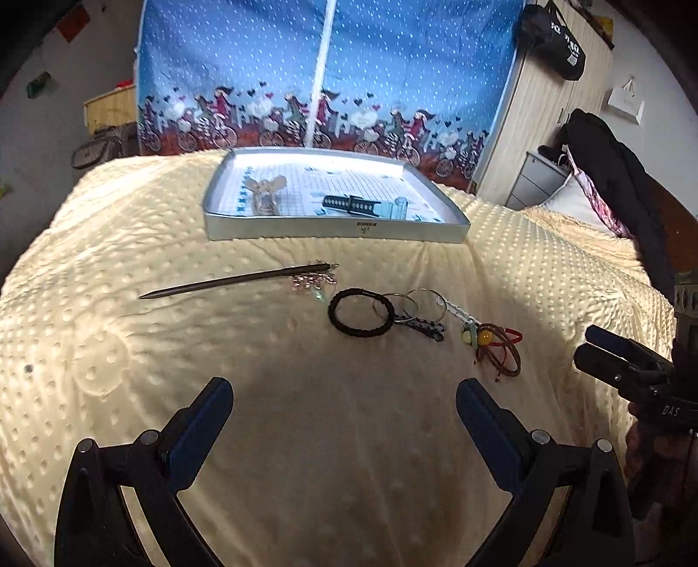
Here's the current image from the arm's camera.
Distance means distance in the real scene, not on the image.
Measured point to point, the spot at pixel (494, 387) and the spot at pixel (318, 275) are 19.1 centimeters apart.
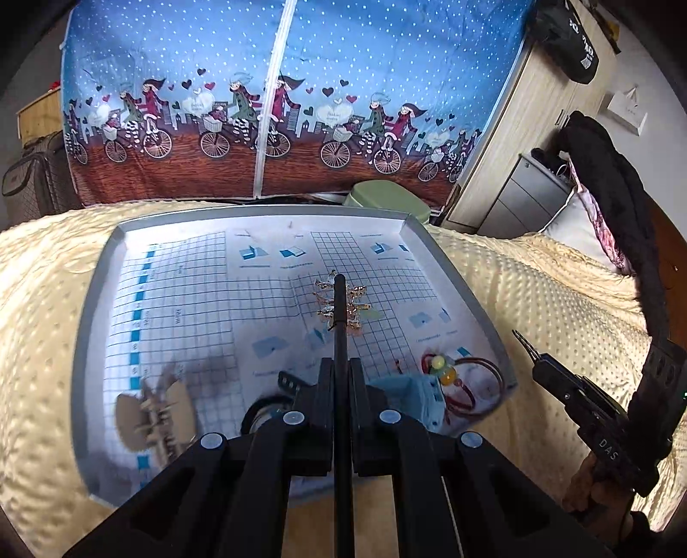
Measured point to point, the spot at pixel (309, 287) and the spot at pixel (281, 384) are 9.6 centimeters apart.
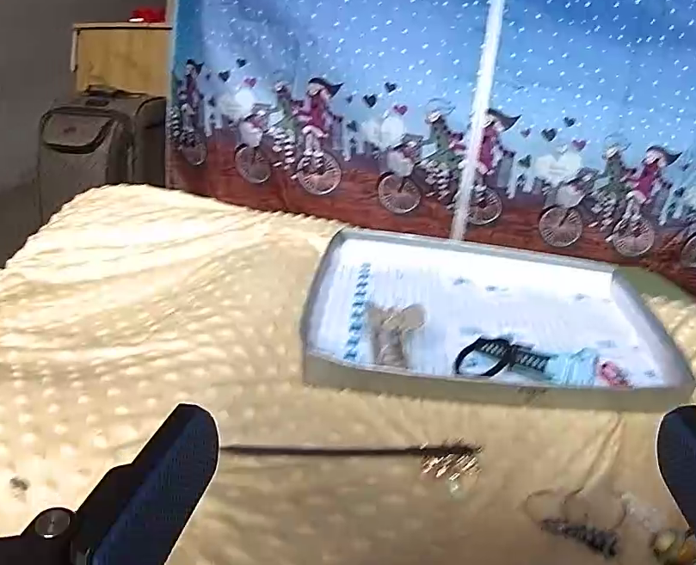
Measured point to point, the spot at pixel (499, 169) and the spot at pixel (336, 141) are 36.4 centimeters apart.
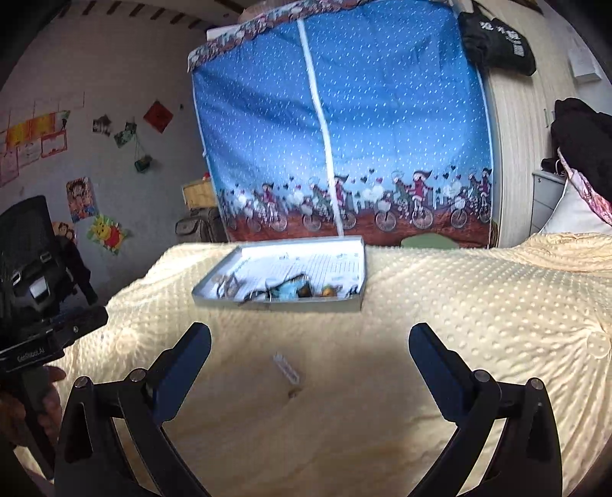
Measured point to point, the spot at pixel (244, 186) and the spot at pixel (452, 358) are 130.9 centimeters apart.
